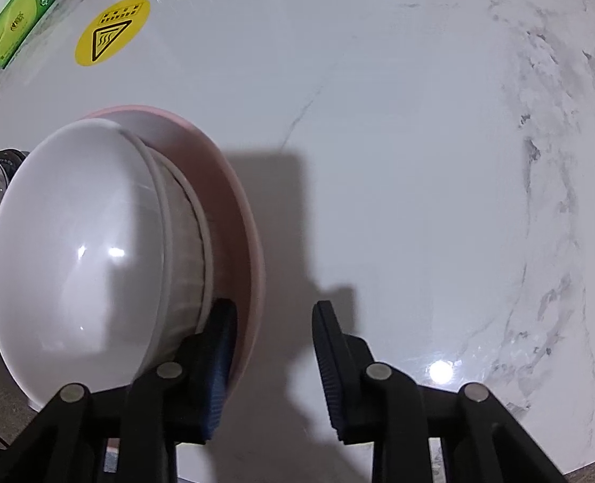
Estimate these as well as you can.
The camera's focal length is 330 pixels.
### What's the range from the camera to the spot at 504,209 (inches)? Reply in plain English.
Relative to the camera, the spot at 504,209 sits at a depth of 6.7 in.

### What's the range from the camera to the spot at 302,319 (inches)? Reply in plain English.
Relative to the camera, the spot at 302,319 sits at a depth of 7.1 in.

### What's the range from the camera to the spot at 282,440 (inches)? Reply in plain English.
Relative to the camera, the spot at 282,440 sits at a depth of 6.7 in.

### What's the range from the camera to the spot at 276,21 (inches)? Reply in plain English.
Relative to the camera, the spot at 276,21 sits at a depth of 8.4 in.

